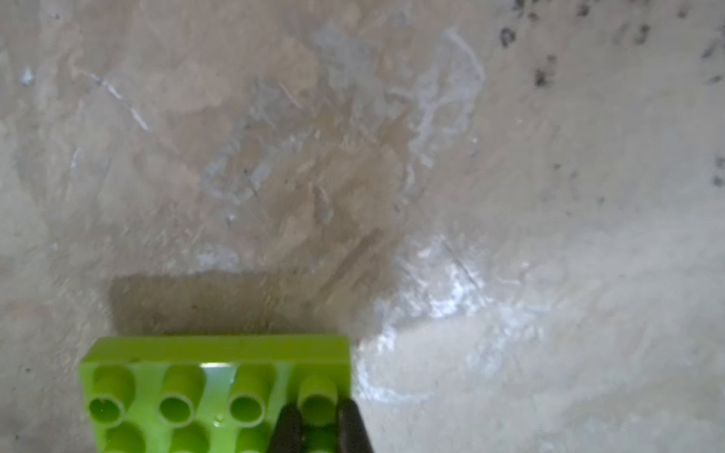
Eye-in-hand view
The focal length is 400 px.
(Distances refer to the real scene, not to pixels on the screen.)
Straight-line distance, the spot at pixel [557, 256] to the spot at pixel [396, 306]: forty-two millimetres.
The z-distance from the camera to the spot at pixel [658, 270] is one hundred thirteen millimetres.
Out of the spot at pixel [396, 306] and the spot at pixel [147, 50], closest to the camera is the spot at pixel [147, 50].
